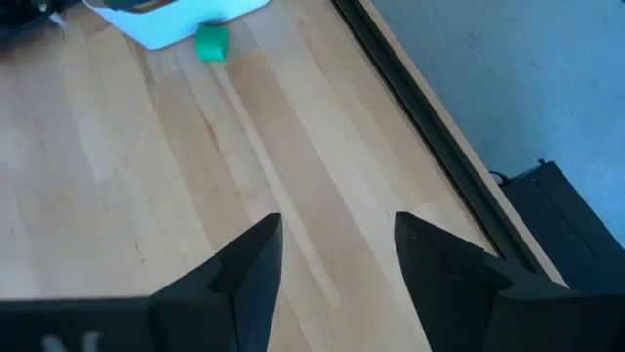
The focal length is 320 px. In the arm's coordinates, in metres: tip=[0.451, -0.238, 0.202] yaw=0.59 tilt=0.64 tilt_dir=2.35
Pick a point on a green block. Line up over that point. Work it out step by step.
Green block: pixel (211, 37)
Where the gripper would land: (352, 248)
Offset right in the picture: about -0.153 m
Offset up in the picture: about 0.234 m
Picture right, in the arm's axes = (cos(yaw), sin(yaw)) = (cos(0.59), sin(0.59)) = (0.831, 0.556)
Picture up, in the arm's axes = (-sin(yaw), cos(yaw)) = (-0.556, 0.831)
Move = offset right * picture right + offset up * picture up = -0.153 * (0.831, 0.556) + 0.234 * (-0.556, 0.831) = (-0.257, 0.109) m
Goal = tip + move = (0.451, -0.238) + (-0.257, 0.109) = (0.194, -0.129) m
Distance to move = sqrt((-0.257)^2 + 0.109^2) = 0.279 m
Already lined up (within 0.02 m)? 0.279 >= 0.02, so no
